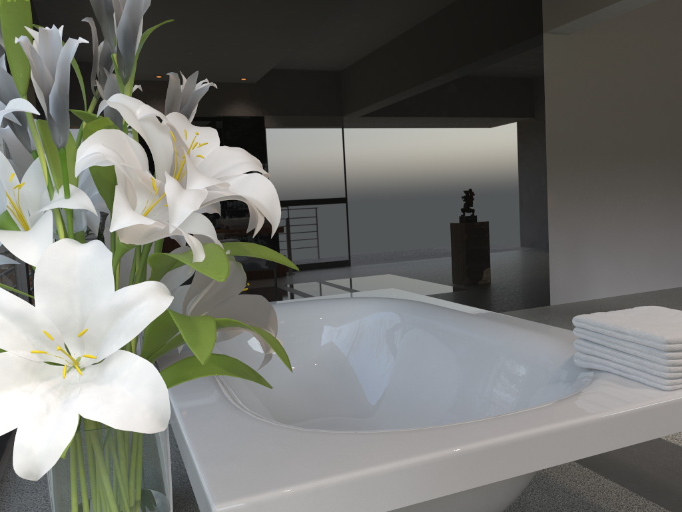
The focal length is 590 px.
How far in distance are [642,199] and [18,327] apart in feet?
19.2

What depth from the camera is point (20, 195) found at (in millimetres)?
644

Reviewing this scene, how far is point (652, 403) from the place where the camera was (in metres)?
1.29

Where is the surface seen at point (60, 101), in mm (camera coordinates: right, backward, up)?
(-264, -556, 140)

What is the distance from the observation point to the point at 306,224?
426 centimetres

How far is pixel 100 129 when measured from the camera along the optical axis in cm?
64

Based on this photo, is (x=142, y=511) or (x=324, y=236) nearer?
(x=142, y=511)

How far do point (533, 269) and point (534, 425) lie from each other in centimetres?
406

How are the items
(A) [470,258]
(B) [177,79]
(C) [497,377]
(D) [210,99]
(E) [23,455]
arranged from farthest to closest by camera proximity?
(A) [470,258], (D) [210,99], (C) [497,377], (B) [177,79], (E) [23,455]

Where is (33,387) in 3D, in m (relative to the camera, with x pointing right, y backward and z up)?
(-0.28, -0.54, -0.13)

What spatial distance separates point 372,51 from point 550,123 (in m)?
1.73

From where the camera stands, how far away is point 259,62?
4.07 metres

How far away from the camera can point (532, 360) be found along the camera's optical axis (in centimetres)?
191

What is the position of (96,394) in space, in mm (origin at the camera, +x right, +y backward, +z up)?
(-222, -536, -131)

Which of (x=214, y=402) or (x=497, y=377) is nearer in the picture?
(x=214, y=402)

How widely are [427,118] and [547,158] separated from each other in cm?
121

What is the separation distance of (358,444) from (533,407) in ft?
1.40

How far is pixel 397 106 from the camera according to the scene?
4487mm

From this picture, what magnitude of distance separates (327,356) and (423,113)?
8.04ft

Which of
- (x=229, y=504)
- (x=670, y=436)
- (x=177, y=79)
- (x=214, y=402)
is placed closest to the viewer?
(x=177, y=79)

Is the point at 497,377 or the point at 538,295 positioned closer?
the point at 497,377

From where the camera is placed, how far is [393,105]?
14.7 feet

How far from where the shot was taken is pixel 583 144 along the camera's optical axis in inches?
204
